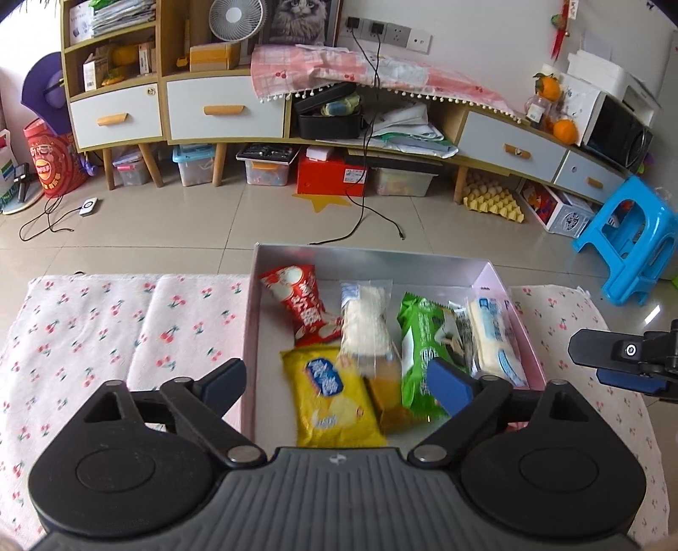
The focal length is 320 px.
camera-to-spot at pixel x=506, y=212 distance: 1.09 m.
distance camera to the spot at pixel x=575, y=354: 0.12 m.
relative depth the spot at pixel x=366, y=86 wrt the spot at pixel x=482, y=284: 0.49 m.
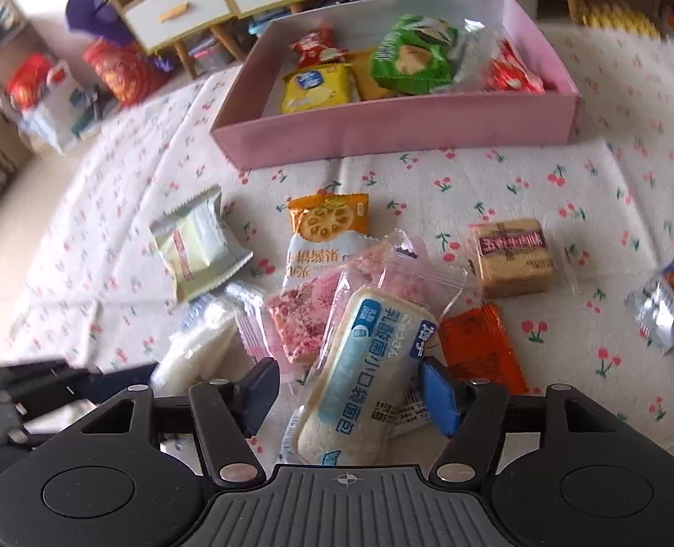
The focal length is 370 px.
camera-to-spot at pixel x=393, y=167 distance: 0.24 m.
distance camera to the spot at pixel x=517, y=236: 0.17 m.
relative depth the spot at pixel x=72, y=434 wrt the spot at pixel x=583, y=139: -0.15 m.
